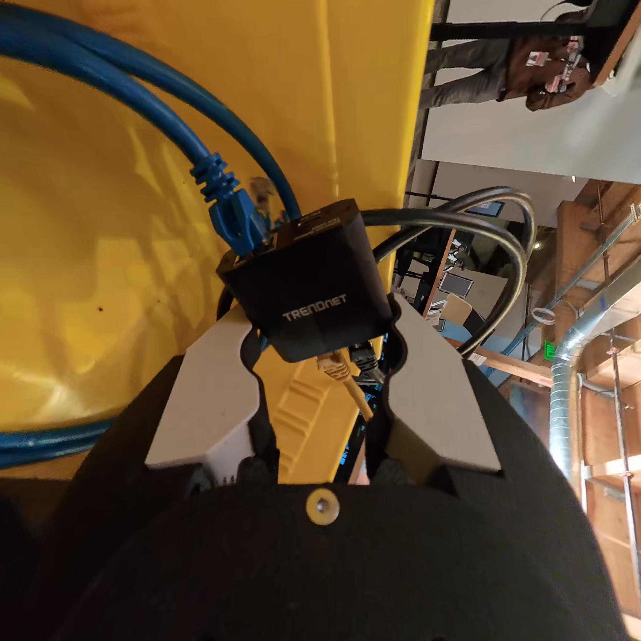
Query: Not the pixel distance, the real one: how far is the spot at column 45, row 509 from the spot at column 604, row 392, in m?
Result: roughly 5.241 m
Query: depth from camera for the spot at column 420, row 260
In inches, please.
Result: Somewhere near 122.2 in.
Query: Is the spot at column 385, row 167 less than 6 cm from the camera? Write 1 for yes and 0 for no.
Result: 0
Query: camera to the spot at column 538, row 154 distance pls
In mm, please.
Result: The depth is 3563 mm.
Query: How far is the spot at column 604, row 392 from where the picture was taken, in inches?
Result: About 140.2 in.
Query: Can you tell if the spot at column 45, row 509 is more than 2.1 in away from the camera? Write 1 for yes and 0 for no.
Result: 1
